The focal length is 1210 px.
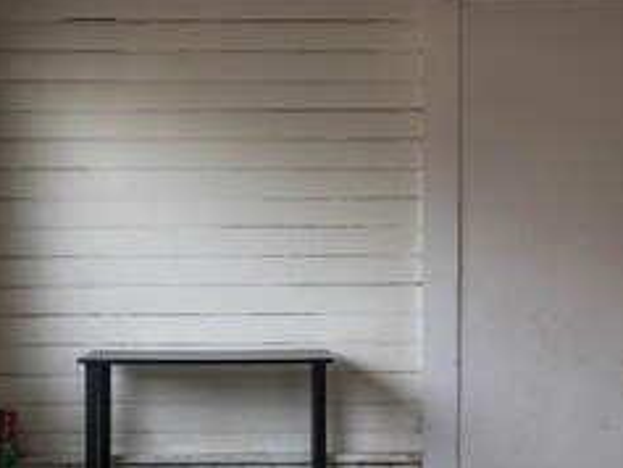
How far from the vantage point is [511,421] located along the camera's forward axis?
3.72m

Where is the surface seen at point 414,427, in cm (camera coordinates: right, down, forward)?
(32, 60, 372)

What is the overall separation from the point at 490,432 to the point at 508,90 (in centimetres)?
106

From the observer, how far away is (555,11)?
3753mm

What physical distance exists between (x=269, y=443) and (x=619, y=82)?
1.55m

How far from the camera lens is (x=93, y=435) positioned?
353 cm

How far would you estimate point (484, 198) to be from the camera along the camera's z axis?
147 inches

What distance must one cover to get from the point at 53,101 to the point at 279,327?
98cm

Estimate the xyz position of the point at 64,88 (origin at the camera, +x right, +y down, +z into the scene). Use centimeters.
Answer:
(-76, -45, 374)

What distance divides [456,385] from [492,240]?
18.1 inches

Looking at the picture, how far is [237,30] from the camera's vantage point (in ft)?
12.3

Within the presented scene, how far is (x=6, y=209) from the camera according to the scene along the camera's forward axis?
373cm

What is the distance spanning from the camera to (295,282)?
3756mm

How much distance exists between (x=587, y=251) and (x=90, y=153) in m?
1.56

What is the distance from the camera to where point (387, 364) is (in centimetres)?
374

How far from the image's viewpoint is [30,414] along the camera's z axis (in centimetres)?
372

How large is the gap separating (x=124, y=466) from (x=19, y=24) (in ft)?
4.57

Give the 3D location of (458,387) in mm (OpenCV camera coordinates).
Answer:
(454, 475, 3718)
